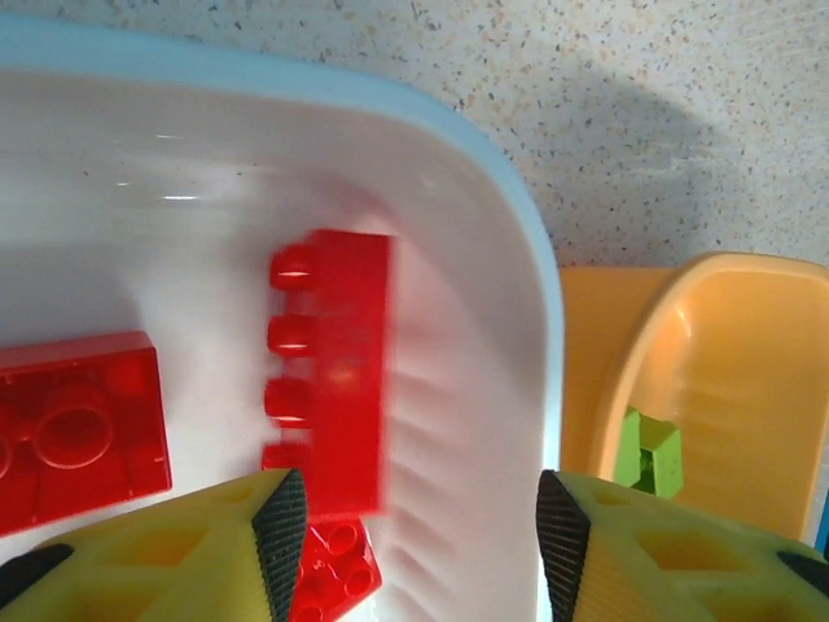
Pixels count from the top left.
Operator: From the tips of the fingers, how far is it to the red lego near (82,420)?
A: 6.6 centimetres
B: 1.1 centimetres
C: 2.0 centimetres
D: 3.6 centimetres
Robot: A
